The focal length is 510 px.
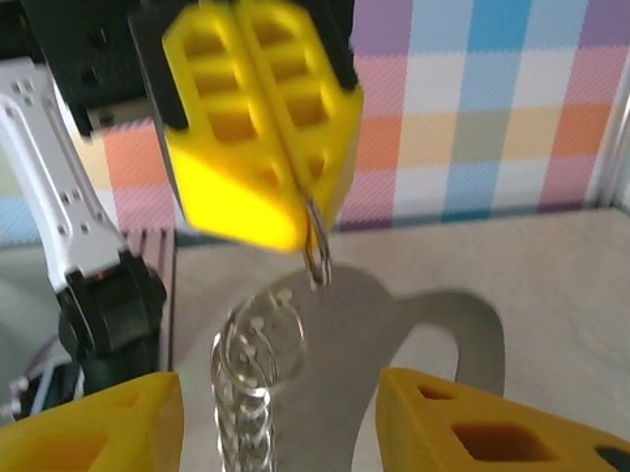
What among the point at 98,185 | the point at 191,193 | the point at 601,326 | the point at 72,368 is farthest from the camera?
the point at 98,185

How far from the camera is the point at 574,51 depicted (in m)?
0.777

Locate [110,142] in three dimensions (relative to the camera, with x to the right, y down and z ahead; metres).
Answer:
(-0.288, -0.131, 0.693)

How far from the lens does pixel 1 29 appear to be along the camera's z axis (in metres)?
0.408

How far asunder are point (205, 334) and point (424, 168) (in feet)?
1.445

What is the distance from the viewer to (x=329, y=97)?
123 mm

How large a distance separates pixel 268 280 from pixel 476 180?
0.401 meters

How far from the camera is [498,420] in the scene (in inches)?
2.95

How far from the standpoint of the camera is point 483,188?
0.869 metres

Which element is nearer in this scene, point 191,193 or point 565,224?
point 191,193

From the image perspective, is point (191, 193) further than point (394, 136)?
No

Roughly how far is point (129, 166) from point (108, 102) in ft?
1.962

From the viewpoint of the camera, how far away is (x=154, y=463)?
0.076 metres

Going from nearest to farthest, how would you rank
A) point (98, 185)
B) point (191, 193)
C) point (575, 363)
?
point (191, 193) < point (575, 363) < point (98, 185)

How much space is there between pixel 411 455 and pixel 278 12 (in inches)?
4.13

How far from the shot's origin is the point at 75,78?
14.4 centimetres

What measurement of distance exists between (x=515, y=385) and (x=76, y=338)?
0.419 m

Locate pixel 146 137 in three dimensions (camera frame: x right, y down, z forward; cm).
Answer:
(-23.8, -13.9, 70.1)

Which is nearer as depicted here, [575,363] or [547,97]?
[575,363]

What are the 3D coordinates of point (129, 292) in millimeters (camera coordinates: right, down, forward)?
(-158, 48, 429)

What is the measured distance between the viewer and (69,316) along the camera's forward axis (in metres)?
0.412

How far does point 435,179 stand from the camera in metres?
0.838

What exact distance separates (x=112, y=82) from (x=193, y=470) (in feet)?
1.249
